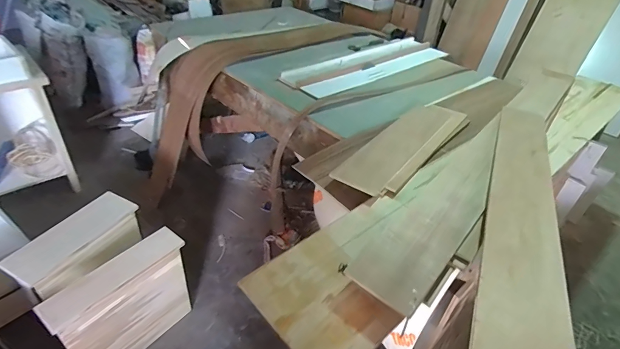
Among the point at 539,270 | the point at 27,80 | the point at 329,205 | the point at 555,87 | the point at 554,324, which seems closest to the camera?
the point at 554,324

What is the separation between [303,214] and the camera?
7.426ft

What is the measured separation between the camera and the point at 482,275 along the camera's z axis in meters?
0.780

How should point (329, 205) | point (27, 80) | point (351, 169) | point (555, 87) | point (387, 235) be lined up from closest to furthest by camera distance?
point (387, 235) < point (351, 169) < point (329, 205) < point (555, 87) < point (27, 80)

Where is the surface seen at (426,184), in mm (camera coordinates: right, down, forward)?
(382, 33, 1183)

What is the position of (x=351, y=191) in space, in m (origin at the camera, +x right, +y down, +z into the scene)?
(0.134, 0.055, 1.178)

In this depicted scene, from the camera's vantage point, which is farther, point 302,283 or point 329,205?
point 329,205

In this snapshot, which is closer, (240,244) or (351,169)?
(351,169)

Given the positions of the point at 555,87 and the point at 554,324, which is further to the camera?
the point at 555,87

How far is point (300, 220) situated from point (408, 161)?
3.669 ft

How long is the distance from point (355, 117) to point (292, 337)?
148.6cm

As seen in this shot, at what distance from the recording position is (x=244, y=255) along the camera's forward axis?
2080 mm

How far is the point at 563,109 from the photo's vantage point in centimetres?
186.3

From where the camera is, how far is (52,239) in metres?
1.466

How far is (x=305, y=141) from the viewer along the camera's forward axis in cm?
171.6

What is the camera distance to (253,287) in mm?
853

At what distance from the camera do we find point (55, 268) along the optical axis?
1416mm

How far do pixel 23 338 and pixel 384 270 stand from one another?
1.689 m

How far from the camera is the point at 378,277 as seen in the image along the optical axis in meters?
0.840

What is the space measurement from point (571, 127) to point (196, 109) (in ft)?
6.587

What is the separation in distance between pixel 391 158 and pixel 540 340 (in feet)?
2.386

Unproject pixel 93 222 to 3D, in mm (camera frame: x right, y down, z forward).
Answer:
(-934, 206, 1553)

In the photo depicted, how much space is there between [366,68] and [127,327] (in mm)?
1814
